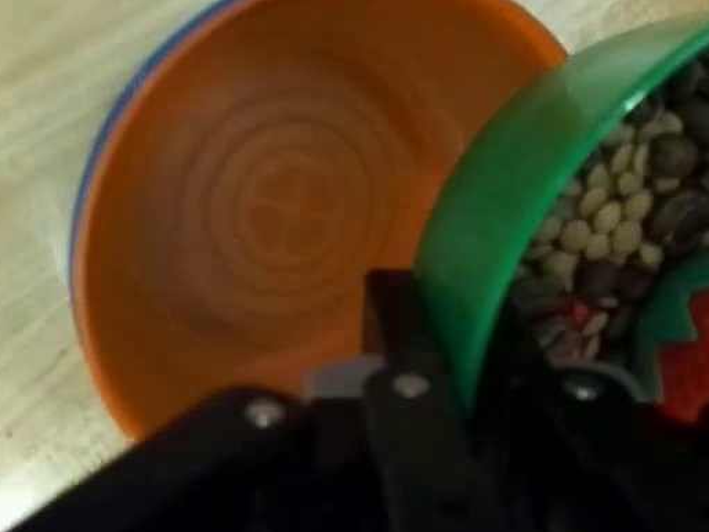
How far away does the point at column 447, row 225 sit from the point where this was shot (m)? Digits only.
0.160
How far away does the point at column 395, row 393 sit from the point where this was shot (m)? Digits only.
0.127
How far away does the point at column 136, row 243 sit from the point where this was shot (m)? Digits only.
0.231
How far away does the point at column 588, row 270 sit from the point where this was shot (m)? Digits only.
0.183
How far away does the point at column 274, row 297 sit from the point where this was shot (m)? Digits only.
0.256
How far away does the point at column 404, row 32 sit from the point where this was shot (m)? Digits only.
0.234
